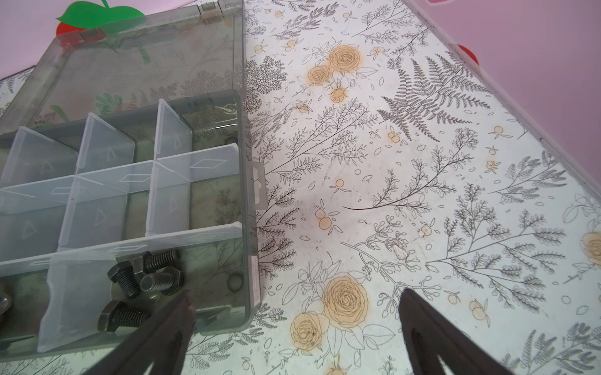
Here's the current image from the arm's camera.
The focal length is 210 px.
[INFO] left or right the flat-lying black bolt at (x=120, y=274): left
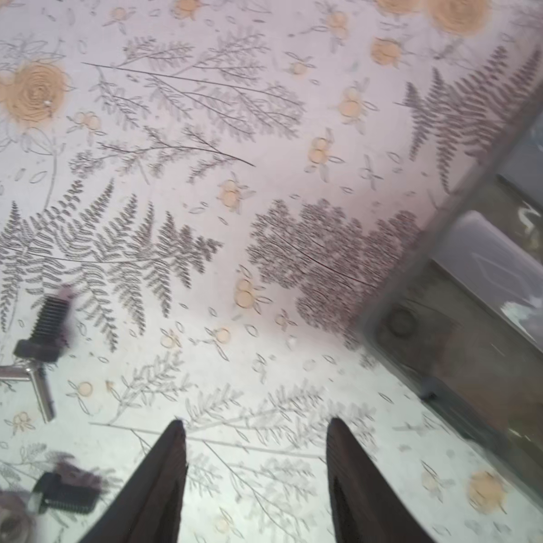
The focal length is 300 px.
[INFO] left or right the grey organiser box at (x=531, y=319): right
